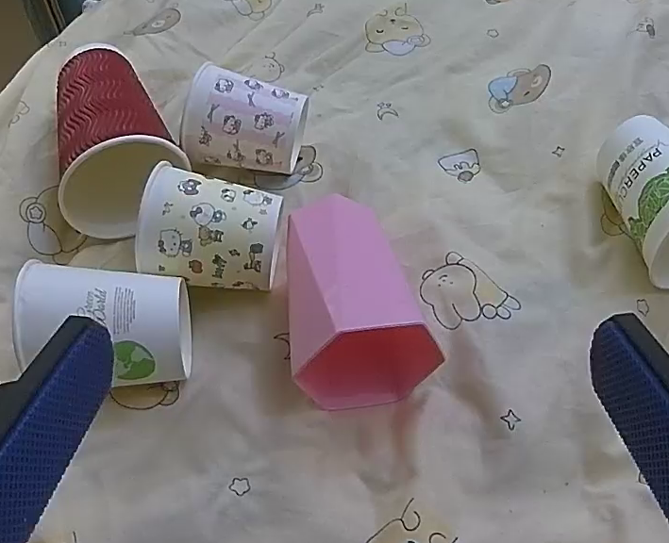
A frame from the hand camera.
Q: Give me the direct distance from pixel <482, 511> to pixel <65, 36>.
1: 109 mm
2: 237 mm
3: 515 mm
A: 3: 515 mm
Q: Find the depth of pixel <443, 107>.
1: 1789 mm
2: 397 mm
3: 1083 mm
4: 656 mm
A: 2: 397 mm
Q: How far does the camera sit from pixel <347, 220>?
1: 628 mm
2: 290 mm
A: 2: 290 mm
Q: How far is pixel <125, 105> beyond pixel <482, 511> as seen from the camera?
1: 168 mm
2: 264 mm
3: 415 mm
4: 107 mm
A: 4: 107 mm
